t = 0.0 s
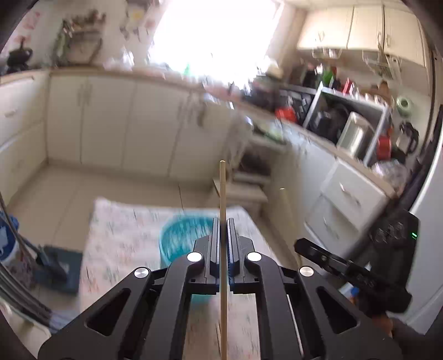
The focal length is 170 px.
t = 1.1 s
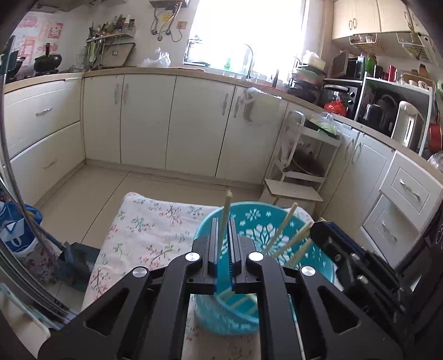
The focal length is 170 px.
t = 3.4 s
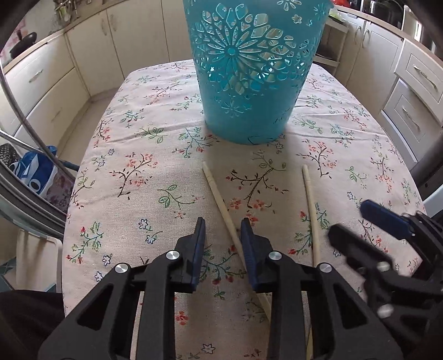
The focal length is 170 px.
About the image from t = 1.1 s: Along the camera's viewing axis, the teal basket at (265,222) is 7.4 inches out.
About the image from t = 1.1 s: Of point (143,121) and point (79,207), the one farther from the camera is point (143,121).
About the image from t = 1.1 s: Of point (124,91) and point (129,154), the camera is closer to point (124,91).
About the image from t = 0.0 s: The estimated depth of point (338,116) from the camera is 40.2 inches.
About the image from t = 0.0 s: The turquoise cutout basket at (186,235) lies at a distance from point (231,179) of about 35.3 inches.
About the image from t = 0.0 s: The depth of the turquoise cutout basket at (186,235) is 10.5 inches.
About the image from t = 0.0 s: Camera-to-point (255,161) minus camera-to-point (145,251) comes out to 36.9 inches.
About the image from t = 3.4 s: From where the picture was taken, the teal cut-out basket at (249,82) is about 4.4 inches away.
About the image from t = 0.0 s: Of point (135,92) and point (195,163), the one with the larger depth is point (195,163).
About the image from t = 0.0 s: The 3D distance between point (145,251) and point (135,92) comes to 38.4 inches.
